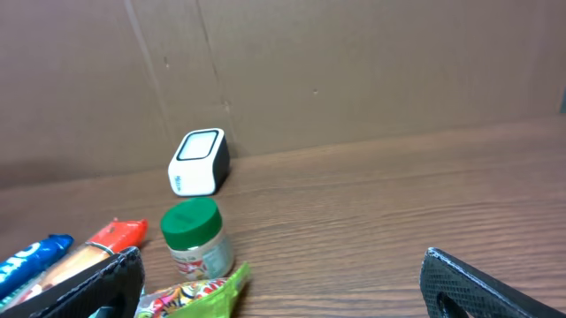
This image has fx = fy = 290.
| sensor-to-point at 370,83 distance (millimeters) | 570 |
| camera depth of the point at 254,117 (millimeters) | 622 |
| 3D dist the point at 310,216 to the point at 28,198 (millimeters) | 691 |
